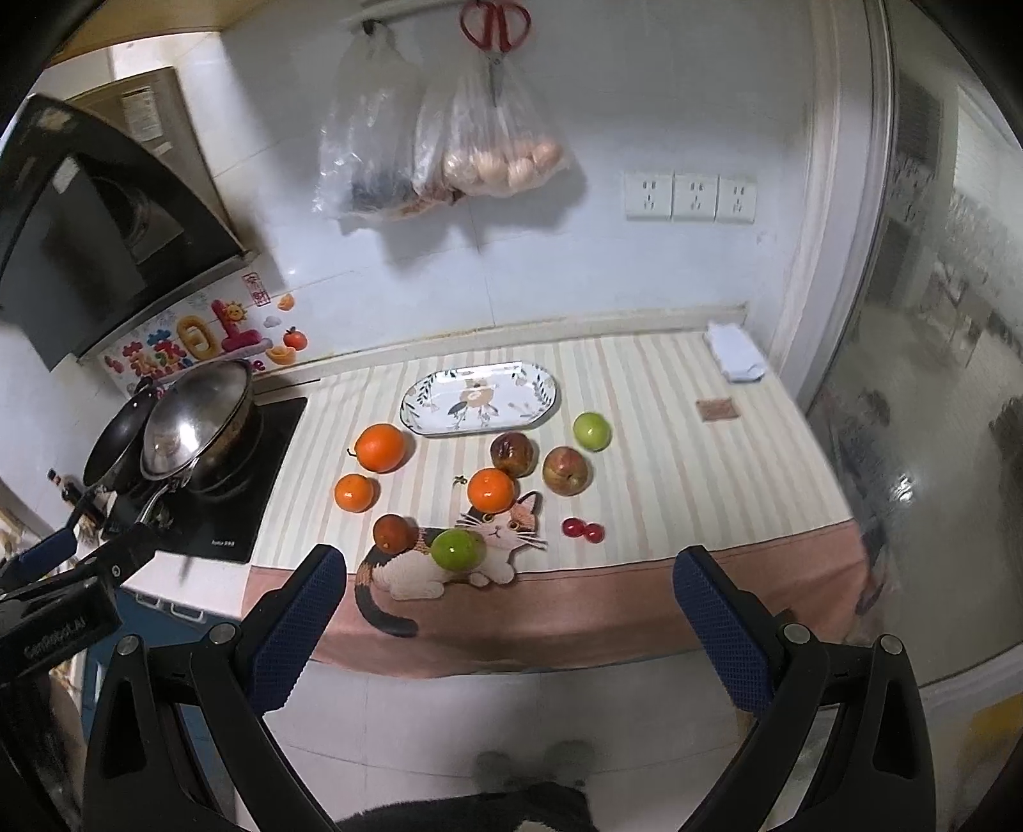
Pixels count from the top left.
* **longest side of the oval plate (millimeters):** 279
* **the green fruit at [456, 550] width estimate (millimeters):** 70
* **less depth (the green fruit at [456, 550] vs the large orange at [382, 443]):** green fruit
